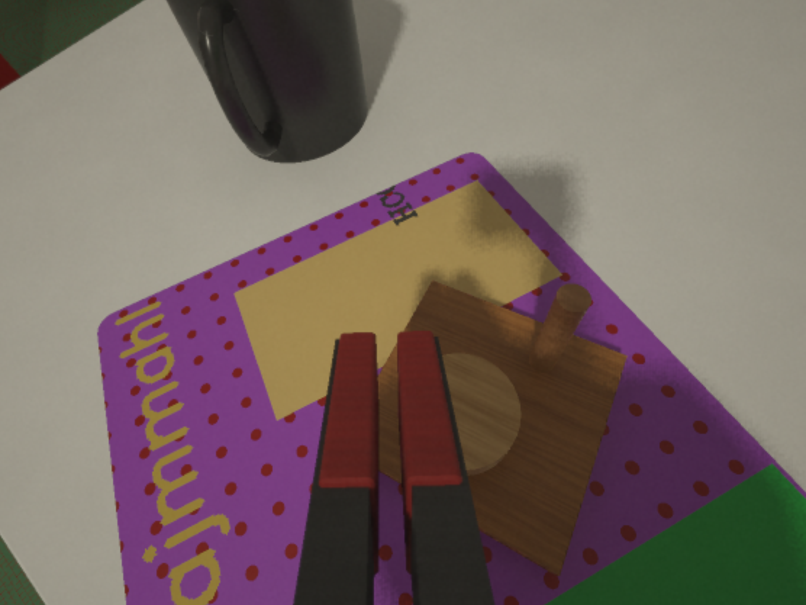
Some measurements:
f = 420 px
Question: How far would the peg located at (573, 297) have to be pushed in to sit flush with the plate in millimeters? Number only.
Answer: 49

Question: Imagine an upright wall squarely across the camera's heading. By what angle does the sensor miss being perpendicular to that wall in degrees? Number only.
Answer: 30

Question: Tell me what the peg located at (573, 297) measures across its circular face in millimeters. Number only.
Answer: 10

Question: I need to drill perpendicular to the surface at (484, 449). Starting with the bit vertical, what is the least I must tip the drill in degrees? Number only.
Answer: 0

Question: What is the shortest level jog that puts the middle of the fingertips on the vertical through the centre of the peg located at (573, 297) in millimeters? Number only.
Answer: 59

